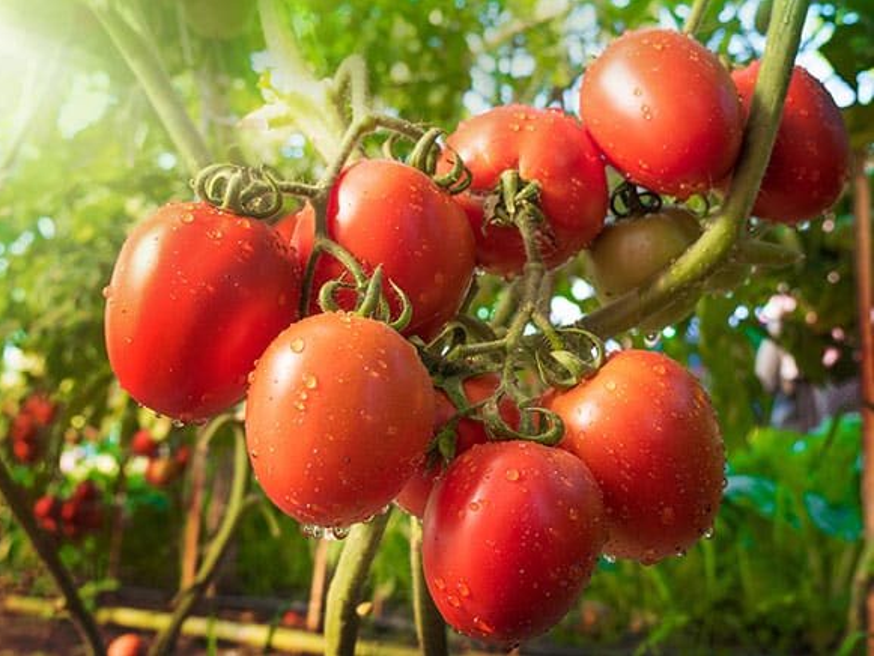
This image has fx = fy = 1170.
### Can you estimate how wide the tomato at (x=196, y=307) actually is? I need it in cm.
6.6

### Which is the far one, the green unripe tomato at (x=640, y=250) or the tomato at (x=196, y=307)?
green unripe tomato

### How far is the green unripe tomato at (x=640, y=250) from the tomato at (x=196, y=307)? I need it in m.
0.171

